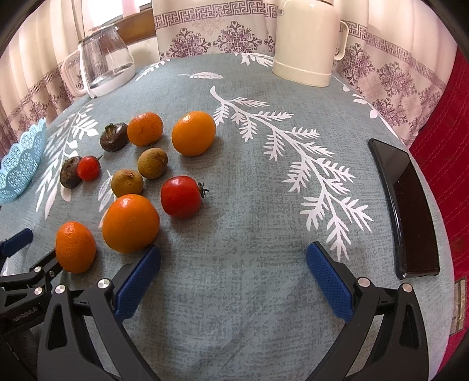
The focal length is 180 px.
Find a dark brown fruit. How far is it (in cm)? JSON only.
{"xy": [113, 139], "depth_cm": 16.5}
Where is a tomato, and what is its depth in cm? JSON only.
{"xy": [181, 195], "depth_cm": 11.2}
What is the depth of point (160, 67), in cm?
36.9
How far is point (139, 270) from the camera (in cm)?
8.0
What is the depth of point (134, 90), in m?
0.28
